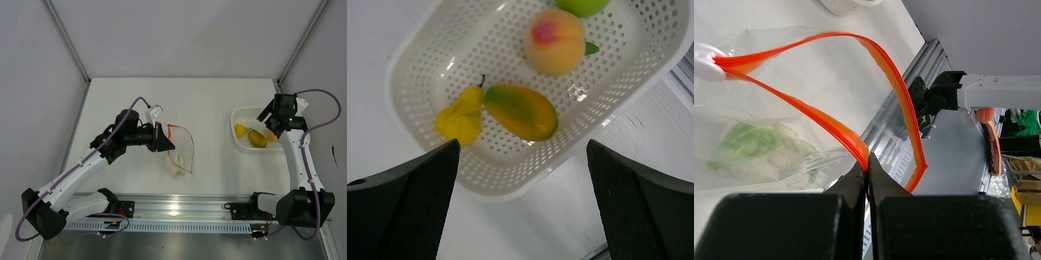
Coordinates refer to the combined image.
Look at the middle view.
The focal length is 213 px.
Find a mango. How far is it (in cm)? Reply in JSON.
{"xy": [521, 111], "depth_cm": 26.9}
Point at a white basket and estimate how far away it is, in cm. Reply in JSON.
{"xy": [428, 65], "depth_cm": 30.1}
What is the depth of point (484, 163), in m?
0.331
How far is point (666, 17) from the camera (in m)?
0.242
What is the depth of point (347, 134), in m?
0.376
